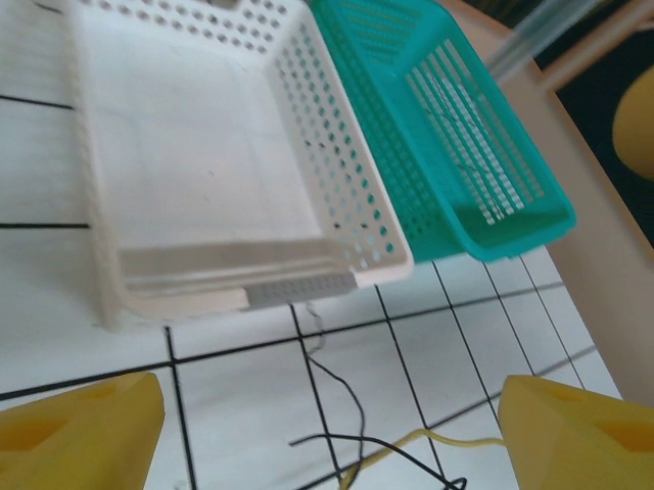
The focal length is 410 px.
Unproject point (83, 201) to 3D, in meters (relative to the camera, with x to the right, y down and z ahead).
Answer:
(-0.164, -0.031, 0.272)

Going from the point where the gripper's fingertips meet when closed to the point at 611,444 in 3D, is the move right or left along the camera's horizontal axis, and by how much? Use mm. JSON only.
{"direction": "right", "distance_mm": 44}

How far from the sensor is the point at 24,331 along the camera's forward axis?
0.734 feet

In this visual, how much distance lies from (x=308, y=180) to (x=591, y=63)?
55.2 cm

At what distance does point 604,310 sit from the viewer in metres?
0.632

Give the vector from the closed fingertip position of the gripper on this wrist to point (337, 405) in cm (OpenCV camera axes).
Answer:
(0.8, 8.8, 21.8)

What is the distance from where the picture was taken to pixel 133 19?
0.343 meters

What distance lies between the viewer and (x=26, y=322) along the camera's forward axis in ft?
0.742

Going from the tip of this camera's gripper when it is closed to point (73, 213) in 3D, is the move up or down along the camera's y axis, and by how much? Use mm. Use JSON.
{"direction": "up", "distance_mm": 56}

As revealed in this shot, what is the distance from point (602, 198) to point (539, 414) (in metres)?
0.689

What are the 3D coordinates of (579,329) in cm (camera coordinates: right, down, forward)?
(37.3, 12.0, 58.5)

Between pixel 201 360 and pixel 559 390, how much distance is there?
234mm

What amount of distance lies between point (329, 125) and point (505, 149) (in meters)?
0.272

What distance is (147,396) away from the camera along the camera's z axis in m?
0.087

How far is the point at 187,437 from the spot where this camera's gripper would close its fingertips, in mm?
193

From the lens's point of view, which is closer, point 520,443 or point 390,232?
point 520,443

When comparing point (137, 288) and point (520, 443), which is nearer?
point (520, 443)

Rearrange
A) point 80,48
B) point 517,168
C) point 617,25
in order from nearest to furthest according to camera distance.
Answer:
1. point 80,48
2. point 517,168
3. point 617,25

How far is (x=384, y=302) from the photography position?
0.389 m

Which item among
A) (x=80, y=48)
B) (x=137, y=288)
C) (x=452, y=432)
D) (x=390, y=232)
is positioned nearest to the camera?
(x=80, y=48)

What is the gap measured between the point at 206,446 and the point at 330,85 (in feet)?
1.002

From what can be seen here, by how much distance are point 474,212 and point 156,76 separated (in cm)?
40.8

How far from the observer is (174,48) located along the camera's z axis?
372mm

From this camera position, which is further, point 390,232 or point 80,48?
point 390,232

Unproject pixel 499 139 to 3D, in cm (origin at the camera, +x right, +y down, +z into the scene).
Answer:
(22.6, -14.0, 52.2)

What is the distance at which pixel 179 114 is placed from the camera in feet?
1.137

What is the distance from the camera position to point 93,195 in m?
0.204
